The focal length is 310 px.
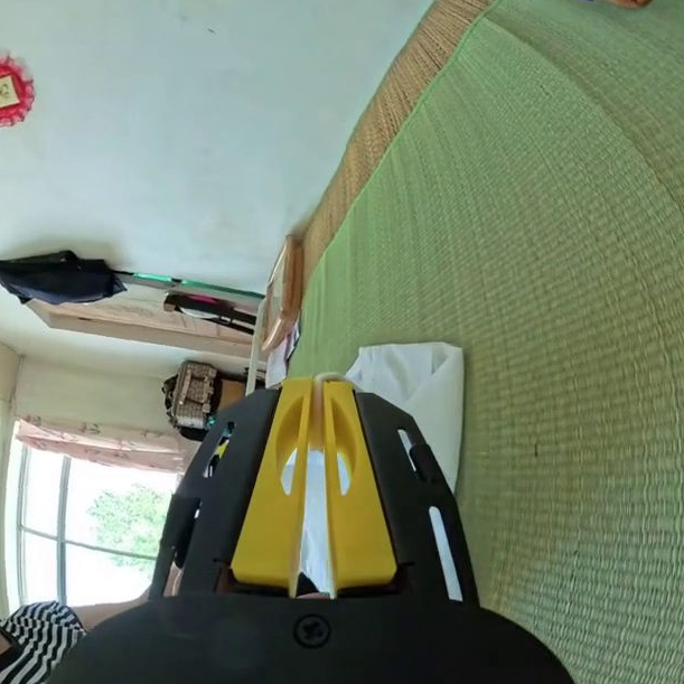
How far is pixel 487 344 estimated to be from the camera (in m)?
0.30

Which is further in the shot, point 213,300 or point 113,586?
point 113,586

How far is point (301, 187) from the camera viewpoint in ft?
3.70

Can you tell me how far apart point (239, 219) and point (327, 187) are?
42.8 centimetres

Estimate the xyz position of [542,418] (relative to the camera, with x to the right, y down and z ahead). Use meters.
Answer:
(0.163, 0.055, 0.219)

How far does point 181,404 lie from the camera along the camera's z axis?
273.7 centimetres

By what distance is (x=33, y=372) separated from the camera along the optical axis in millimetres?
2779

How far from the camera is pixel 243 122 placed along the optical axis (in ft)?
2.82

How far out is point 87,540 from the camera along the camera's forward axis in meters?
2.68

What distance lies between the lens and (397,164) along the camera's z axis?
1.906 ft

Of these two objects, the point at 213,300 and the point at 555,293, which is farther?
the point at 213,300

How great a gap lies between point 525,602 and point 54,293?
218.2cm

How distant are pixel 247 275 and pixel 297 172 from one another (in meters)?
0.74

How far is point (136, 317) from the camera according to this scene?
221.0 centimetres

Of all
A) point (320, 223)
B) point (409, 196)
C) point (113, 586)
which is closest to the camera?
point (409, 196)

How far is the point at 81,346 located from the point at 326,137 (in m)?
3.23

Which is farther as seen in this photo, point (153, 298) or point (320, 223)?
point (153, 298)

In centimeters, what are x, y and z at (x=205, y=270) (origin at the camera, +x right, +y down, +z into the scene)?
(-73.6, -41.0, 160.4)

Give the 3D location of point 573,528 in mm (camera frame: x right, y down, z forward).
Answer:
(167, 121, 159)

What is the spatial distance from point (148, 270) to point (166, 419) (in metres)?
2.46

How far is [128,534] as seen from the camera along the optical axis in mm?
2893

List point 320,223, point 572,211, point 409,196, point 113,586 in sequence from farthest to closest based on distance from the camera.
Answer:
point 113,586
point 320,223
point 409,196
point 572,211

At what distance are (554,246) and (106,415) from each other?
14.032 ft
